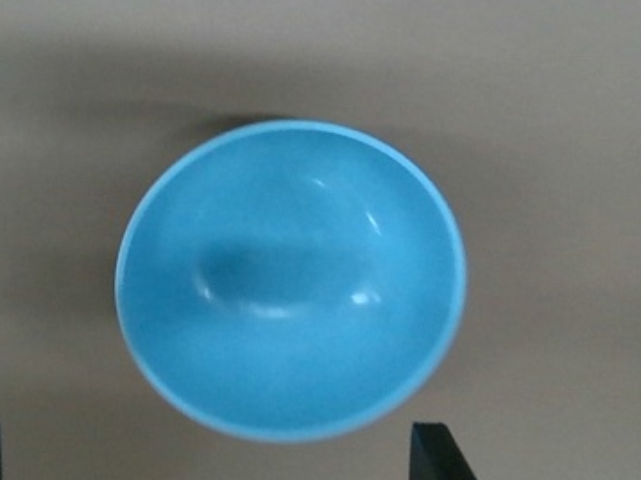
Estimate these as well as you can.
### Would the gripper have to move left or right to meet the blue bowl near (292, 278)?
Right.

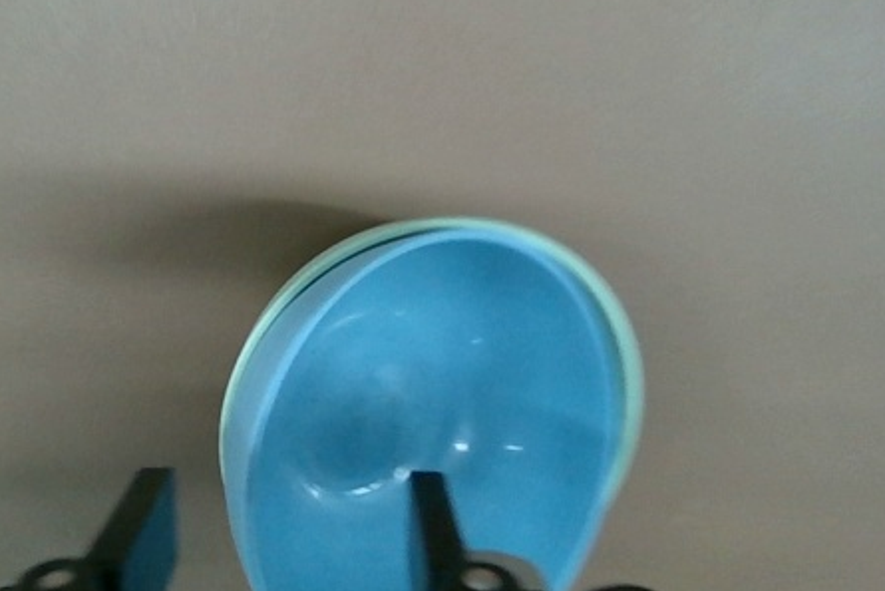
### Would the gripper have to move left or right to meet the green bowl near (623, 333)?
Right.

